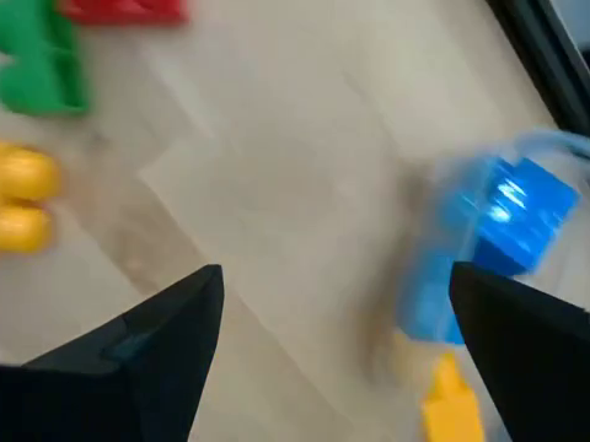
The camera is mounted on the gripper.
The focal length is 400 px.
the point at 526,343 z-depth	75 mm.
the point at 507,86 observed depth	261 mm.
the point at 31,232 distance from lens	221 mm.
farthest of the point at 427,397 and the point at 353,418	The point at 353,418.
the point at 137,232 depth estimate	253 mm.
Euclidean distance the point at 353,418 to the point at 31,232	243 mm.
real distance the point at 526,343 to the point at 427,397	168 mm.
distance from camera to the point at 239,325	269 mm.
